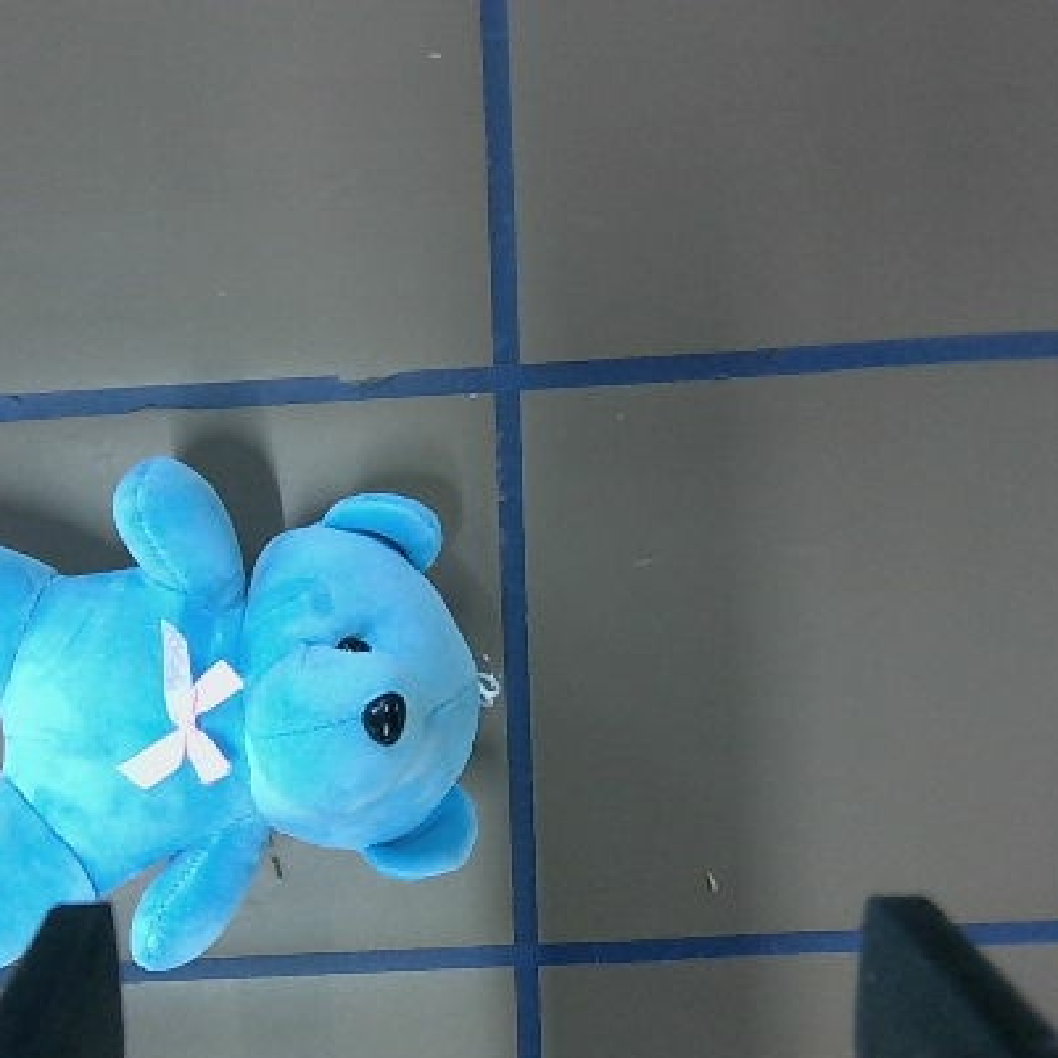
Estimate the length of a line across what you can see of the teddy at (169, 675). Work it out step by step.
Real size: about 15.5 cm
Opposite edges: (116, 488), (236, 909)
Apparent size = sqrt((236 - 116)^2 + (909 - 488)^2) = 438 px
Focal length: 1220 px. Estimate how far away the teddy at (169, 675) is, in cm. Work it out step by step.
Depth = focal length * real size / apparent size = 1220 * 15.5 / 438 = 43.2 cm
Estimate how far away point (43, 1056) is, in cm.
11.4
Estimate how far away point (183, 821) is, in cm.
42.7
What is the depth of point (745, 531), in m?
0.467
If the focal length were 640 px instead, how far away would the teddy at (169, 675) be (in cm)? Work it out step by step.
Depth = focal length * real size / apparent size = 640 * 15.5 / 438 = 22.6 cm
